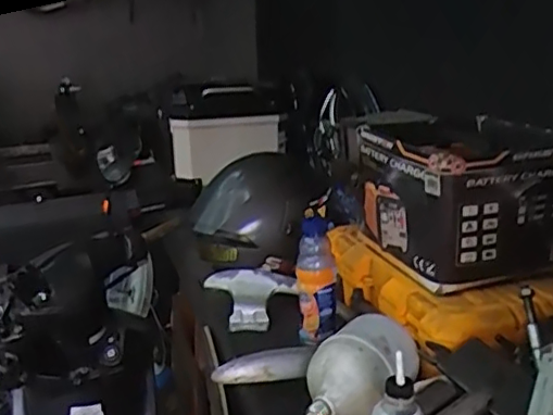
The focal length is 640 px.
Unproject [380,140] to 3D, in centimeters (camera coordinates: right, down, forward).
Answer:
(17.2, -11.0, 104.4)

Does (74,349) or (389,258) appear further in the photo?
(74,349)

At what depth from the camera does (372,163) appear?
43.42 inches

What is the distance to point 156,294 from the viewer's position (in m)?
2.643

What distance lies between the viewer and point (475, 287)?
0.941m

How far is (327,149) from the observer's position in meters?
1.845

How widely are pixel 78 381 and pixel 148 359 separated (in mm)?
174

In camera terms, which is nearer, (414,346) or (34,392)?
(414,346)

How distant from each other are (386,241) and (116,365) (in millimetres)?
791

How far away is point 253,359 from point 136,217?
1.228 m

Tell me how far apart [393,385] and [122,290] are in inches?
86.88

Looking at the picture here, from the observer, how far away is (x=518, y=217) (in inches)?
36.23

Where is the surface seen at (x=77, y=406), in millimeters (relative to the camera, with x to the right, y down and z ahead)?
(-478, 480, 1560)

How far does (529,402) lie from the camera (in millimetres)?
716

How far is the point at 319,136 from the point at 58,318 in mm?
902

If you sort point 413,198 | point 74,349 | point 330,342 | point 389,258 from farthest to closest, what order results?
point 74,349
point 389,258
point 413,198
point 330,342

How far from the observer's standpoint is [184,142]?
1.855 m

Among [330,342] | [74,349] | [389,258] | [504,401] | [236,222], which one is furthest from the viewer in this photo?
[74,349]

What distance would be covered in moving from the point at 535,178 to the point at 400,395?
424mm

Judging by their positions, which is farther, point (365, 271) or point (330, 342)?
point (365, 271)

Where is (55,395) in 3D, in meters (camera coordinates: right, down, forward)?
(-0.519, 0.444, 1.531)

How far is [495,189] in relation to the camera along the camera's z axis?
0.900 m

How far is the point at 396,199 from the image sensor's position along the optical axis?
1017mm
